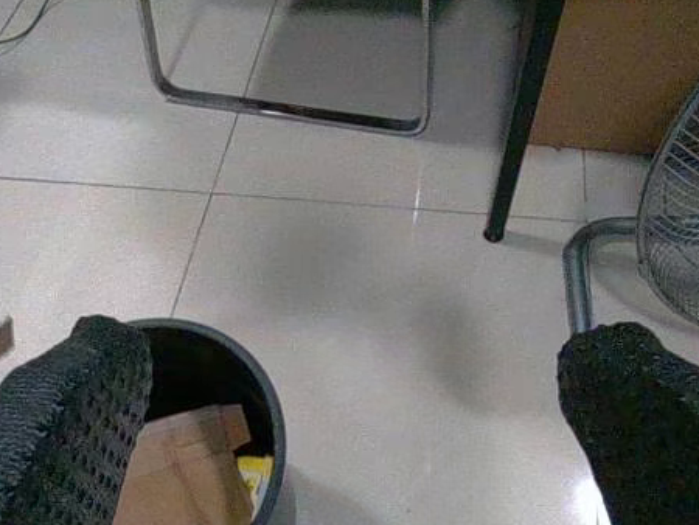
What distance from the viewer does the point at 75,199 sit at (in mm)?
985

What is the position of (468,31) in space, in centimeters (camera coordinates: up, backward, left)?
(40.1, -112.7, -20.6)

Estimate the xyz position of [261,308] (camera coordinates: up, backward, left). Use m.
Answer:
(-0.064, -0.866, 0.122)

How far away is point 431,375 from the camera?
801mm

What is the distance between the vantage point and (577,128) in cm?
94.5

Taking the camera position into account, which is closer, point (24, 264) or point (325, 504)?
point (325, 504)

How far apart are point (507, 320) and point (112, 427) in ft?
2.604

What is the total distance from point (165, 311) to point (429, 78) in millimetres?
525

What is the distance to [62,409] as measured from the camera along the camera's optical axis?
0.216 ft

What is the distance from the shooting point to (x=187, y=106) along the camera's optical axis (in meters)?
1.078

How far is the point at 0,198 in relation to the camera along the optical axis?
0.998 meters

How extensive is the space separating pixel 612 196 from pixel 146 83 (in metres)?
0.796

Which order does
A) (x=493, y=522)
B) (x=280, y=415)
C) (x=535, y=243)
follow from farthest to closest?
(x=535, y=243) > (x=493, y=522) > (x=280, y=415)

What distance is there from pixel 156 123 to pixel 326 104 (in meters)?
0.292

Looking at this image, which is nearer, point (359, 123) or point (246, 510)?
point (246, 510)

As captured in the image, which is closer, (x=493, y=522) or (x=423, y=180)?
(x=493, y=522)

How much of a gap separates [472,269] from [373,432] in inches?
10.64

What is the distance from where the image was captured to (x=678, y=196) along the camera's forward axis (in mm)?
555

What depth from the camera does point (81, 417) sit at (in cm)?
7.0

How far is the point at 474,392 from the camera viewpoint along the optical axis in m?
0.786

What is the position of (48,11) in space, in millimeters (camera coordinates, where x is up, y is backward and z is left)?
(504, -1248, 605)

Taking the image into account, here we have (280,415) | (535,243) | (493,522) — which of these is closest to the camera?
(280,415)
